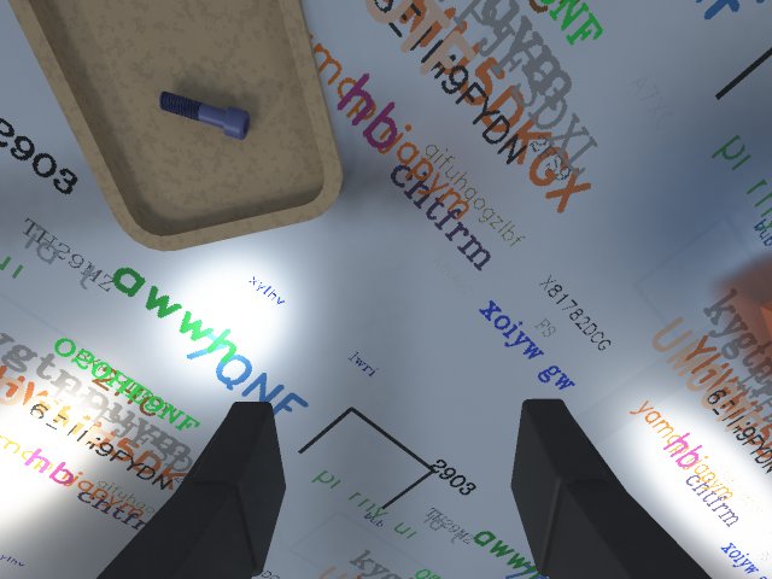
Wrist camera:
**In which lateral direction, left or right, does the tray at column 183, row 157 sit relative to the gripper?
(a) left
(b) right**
a

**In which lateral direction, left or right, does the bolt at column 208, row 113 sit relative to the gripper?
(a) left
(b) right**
a

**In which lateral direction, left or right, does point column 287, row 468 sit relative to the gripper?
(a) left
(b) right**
a

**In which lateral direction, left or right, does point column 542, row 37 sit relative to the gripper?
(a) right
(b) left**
a

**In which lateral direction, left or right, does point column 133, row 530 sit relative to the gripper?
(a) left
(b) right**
a

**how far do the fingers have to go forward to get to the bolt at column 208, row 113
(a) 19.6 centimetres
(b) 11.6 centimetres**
b

